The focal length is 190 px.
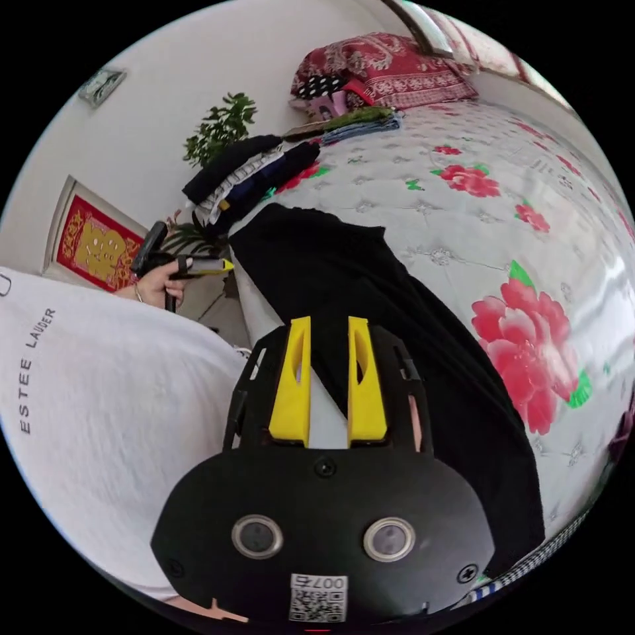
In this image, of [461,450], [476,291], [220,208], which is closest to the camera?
[461,450]

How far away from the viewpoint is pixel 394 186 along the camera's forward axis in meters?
0.34

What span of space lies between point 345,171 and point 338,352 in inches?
20.91

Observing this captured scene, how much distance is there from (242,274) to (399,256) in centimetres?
36.2

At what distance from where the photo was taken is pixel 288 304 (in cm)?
31.3

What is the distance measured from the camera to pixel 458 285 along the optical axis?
21.7 cm

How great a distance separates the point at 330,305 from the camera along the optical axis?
0.28 metres

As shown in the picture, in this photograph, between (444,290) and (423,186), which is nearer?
(444,290)

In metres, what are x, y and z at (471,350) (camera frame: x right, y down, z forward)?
(0.189, 0.033, 0.180)

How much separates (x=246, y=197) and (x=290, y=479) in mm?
728

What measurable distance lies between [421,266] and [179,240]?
58.58 inches

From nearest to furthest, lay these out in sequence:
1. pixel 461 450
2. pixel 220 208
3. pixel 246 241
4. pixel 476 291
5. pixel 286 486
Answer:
pixel 286 486
pixel 461 450
pixel 476 291
pixel 246 241
pixel 220 208

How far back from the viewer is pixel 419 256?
0.851 feet

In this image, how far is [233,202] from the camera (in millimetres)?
528

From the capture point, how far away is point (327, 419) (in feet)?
0.76

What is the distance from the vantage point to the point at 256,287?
0.39 meters

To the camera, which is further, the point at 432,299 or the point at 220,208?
the point at 220,208

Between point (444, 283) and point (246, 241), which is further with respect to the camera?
point (246, 241)

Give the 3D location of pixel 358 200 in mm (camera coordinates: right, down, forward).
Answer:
(96, -282, 369)

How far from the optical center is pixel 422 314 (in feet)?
0.70

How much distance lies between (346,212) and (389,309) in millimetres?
263

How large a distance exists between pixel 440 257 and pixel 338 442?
1.002ft

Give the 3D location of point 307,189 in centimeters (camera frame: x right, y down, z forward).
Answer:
(-2.7, -40.6, 48.3)
